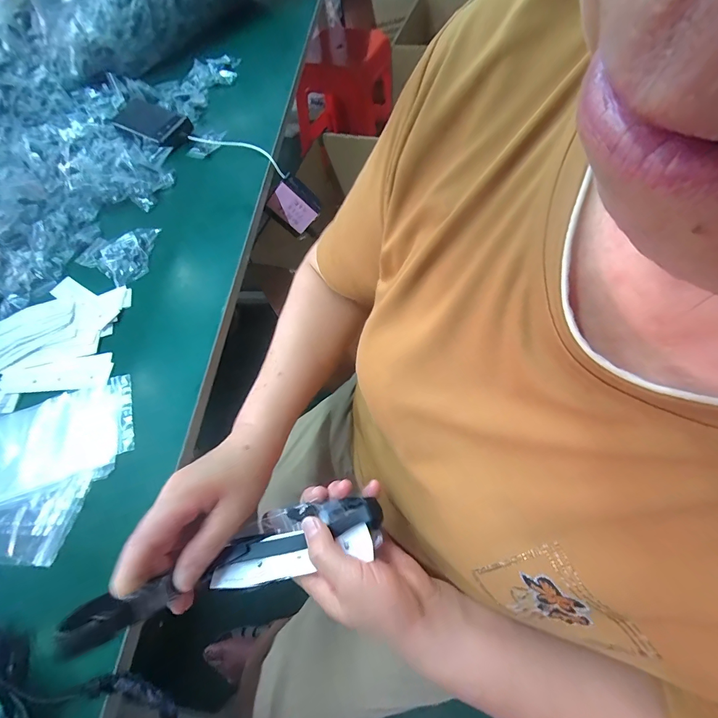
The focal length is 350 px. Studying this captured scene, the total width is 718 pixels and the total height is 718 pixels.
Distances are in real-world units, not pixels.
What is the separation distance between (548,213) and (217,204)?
0.541m

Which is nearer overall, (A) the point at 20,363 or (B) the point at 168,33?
(A) the point at 20,363

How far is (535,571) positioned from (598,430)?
9.7cm

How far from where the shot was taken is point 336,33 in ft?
5.619

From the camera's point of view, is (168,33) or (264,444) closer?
(264,444)

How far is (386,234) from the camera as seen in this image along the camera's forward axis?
24.8 centimetres

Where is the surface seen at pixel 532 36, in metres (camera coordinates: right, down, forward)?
(0.081, -0.151, 0.164)

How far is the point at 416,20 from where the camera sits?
3.741ft

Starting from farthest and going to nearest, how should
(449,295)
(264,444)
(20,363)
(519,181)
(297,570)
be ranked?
(20,363), (264,444), (297,570), (449,295), (519,181)

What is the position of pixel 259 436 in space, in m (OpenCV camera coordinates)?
(-0.092, 0.072, 0.324)

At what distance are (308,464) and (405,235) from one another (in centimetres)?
36.1

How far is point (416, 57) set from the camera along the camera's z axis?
3.419 ft

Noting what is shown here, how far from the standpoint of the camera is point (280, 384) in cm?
35.8

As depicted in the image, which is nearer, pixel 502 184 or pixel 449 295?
pixel 502 184

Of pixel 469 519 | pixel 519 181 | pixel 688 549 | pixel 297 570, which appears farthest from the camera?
pixel 297 570

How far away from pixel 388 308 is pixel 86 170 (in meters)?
0.669

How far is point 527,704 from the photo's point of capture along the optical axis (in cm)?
24.4

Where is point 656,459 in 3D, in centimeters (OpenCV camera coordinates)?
(12.1, 4.1, 14.3)

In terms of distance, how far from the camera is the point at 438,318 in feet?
0.710

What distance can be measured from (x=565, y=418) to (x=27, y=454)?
1.720ft

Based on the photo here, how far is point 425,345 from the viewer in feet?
0.750

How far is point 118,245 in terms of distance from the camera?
1.681 feet

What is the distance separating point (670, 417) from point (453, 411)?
0.108 metres
